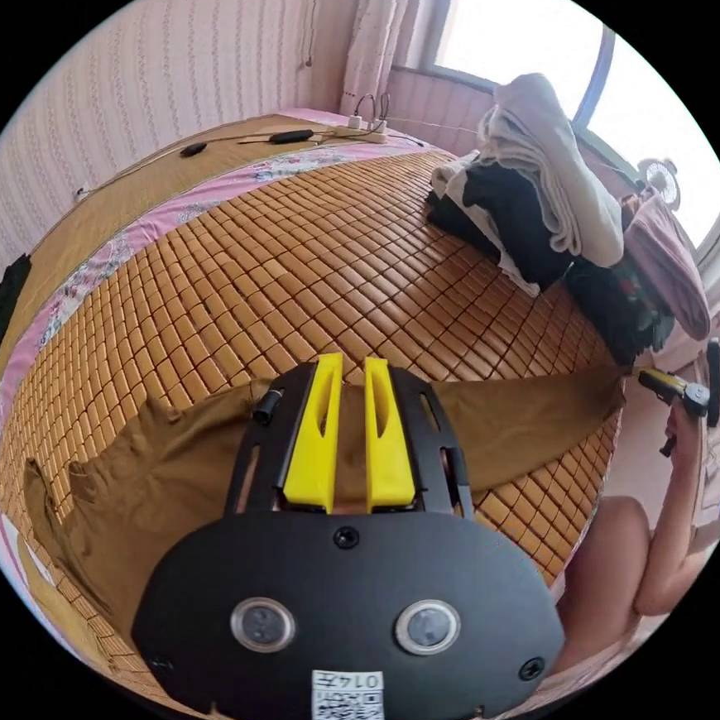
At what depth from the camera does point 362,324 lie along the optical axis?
261mm

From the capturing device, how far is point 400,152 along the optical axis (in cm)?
55.3

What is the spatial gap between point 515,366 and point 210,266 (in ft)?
1.42

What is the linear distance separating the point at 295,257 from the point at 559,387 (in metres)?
0.41

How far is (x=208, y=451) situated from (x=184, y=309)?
0.18m

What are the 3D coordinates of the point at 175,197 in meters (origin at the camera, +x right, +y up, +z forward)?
(-0.436, 0.381, 0.356)

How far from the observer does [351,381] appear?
0.24m

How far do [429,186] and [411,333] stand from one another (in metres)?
0.44

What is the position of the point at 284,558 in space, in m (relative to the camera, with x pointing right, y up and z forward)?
(-0.017, -0.046, 0.041)

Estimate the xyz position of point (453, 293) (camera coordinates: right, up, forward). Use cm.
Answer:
(13.0, 9.2, 30.1)

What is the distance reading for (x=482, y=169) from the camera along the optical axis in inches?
9.26

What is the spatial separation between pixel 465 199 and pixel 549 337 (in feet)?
0.79

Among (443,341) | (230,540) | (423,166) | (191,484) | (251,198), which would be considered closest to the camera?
(230,540)

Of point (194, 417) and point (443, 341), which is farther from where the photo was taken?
point (443, 341)

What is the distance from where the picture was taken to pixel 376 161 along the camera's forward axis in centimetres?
48.8

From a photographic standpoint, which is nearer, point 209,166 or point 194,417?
point 194,417

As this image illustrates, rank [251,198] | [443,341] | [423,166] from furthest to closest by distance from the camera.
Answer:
[423,166] > [251,198] > [443,341]

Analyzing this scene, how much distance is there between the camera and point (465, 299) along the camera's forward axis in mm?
300

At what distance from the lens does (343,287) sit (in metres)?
0.28

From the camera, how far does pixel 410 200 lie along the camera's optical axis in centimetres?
39.8

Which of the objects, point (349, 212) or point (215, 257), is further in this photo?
point (349, 212)

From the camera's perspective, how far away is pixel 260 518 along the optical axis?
4.8 centimetres

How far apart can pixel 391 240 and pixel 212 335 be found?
28.7 centimetres
